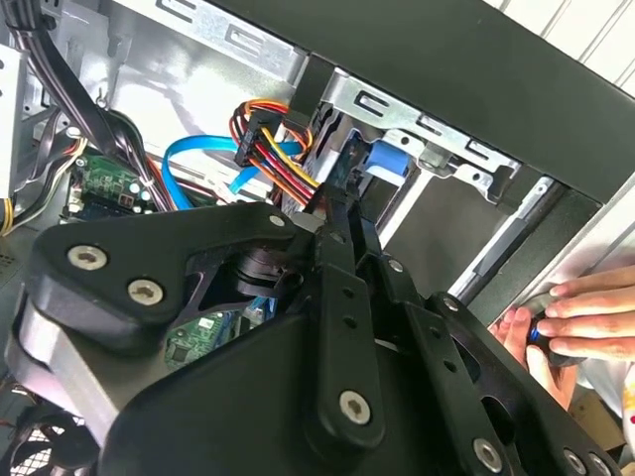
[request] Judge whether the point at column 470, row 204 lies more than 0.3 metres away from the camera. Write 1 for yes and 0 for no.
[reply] 0
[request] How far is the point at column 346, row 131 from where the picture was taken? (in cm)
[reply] Approx. 16.8 centimetres.
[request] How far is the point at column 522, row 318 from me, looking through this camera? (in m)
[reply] Approx. 0.403 metres.
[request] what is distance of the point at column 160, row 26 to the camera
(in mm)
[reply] Approx. 266 millimetres.
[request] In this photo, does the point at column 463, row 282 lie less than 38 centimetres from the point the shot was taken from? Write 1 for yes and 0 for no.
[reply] 1
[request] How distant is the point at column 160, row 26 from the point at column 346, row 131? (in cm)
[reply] Approx. 18.4 centimetres.
